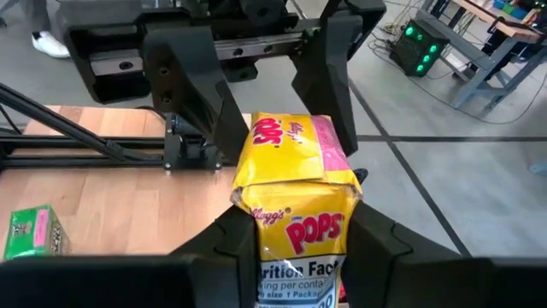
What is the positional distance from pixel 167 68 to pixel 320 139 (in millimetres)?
86

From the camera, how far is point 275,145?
3.68 inches

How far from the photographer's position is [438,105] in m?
2.933

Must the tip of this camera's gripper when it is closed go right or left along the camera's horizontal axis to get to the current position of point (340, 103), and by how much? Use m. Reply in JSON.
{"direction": "right", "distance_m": 0.028}

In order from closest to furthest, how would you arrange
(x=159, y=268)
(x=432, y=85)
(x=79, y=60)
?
(x=159, y=268) → (x=79, y=60) → (x=432, y=85)

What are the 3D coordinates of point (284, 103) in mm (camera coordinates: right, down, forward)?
(100, -417, 2348)

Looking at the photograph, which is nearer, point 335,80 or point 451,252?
point 451,252

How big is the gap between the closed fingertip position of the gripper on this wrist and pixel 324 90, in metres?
0.083

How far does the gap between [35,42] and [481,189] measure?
3.590 meters

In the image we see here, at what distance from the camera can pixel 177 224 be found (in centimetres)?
53.3

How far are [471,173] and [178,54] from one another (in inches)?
107.93

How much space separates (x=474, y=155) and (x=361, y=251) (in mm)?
2997

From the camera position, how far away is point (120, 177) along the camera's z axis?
0.573 meters

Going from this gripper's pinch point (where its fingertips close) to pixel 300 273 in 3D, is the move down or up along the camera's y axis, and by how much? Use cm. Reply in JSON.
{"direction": "down", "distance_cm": 1.9}

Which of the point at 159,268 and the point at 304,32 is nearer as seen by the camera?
the point at 159,268

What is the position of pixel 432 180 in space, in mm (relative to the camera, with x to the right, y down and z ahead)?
(1220, 216, 2094)

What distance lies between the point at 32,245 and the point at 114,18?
36.7 centimetres

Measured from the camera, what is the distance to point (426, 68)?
3280 mm

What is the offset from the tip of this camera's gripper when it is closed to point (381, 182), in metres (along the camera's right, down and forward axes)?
(0.763, 0.195, 1.850)

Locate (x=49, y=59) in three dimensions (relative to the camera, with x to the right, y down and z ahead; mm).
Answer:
(-1644, -687, 2031)

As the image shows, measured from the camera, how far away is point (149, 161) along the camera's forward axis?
0.597 meters

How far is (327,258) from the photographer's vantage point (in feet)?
0.276

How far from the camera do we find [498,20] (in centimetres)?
248.1

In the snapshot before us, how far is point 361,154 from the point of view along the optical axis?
2.119 metres

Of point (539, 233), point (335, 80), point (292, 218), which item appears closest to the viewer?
point (292, 218)

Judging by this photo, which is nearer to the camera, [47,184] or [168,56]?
[168,56]
